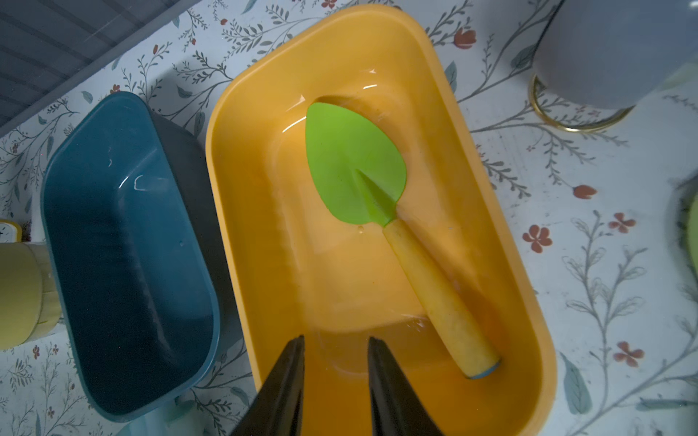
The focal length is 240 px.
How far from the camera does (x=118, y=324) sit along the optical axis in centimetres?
24.0

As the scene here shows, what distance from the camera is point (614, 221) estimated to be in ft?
0.52

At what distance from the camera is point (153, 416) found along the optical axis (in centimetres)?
22.1

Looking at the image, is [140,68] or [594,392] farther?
[140,68]

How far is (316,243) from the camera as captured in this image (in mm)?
215

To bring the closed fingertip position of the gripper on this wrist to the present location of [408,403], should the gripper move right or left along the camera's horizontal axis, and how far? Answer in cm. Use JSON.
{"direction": "right", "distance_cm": 1.8}

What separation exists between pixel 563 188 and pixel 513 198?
0.03 meters

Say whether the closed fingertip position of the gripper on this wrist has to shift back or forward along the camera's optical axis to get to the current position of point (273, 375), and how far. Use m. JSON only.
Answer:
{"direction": "back", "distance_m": 0.020}

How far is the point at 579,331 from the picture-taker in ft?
0.52

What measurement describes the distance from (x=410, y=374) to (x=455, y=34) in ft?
0.81

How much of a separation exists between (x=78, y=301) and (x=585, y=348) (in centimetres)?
40.6

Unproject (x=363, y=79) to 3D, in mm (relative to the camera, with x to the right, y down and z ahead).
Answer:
(21, -104, 203)

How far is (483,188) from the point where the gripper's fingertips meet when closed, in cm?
9.9

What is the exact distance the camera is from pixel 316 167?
20.4 cm

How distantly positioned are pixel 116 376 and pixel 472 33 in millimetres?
404

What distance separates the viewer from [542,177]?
0.17 metres

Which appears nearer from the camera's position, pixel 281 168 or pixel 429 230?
pixel 429 230

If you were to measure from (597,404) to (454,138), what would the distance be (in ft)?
0.60

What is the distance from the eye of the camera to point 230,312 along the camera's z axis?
0.588ft

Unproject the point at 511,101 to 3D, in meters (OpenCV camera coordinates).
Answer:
(0.128, -0.077, 0.180)

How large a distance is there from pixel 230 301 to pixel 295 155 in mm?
125

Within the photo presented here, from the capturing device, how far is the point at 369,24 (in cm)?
15.7

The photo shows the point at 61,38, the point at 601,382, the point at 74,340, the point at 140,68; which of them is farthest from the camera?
the point at 61,38

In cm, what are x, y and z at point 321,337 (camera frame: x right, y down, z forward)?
(-1.4, 9.8, 20.7)

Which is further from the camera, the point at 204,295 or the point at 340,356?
the point at 204,295

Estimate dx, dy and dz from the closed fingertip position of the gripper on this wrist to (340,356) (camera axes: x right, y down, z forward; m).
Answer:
(0.001, 0.059, 0.106)

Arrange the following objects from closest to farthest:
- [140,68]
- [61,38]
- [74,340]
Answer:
[74,340] → [140,68] → [61,38]
